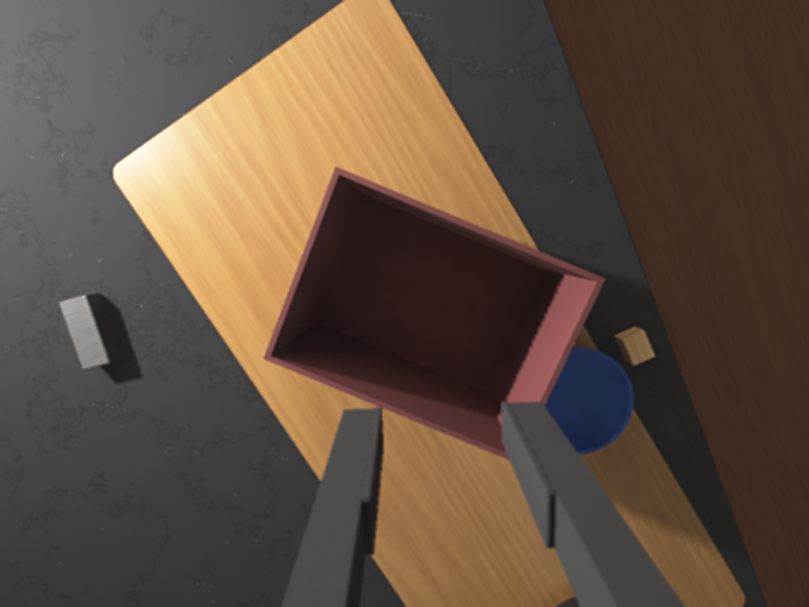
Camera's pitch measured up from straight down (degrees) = 8
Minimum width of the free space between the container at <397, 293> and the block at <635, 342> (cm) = 8
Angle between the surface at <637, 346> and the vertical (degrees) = 89
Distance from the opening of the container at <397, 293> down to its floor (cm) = 12
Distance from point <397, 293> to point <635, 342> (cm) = 21
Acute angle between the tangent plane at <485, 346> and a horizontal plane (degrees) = 0
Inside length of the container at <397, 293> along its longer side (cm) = 17
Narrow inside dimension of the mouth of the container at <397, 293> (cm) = 12
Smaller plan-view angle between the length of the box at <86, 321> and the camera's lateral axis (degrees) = 75
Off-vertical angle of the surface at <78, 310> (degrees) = 90
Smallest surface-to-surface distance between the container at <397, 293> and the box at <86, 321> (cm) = 18
